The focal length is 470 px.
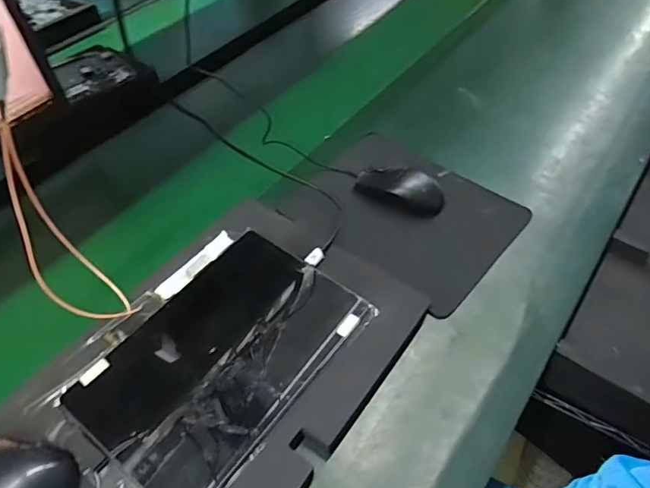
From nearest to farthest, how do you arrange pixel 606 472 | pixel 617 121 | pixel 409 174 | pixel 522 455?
pixel 606 472
pixel 409 174
pixel 617 121
pixel 522 455

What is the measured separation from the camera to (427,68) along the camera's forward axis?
2.560ft

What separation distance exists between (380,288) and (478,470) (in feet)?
0.61

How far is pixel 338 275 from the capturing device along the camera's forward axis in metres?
0.49

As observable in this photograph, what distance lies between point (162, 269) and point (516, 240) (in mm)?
407

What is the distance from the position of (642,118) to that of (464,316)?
396 mm

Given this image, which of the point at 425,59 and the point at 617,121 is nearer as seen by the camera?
the point at 617,121

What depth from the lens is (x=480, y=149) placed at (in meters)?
0.79

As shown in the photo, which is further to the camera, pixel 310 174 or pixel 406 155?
pixel 406 155

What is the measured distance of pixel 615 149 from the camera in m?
0.65

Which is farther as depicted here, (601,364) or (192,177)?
(192,177)

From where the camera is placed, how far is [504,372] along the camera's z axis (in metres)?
0.46

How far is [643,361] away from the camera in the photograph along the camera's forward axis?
50.5 centimetres

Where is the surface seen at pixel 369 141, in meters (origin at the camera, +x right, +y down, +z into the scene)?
(0.071, -0.165, 0.773)

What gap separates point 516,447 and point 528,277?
20.82 inches

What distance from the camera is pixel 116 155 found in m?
0.81

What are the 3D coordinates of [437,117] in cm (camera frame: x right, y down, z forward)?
(18.8, -21.0, 80.2)

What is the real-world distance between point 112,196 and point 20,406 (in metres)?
0.48

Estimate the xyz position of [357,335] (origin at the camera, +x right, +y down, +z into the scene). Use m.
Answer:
(0.031, 0.090, 0.456)

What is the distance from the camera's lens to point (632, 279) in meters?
0.57

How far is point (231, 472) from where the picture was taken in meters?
0.38

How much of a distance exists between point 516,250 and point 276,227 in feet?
0.92

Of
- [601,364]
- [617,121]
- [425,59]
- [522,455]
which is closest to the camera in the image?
[601,364]
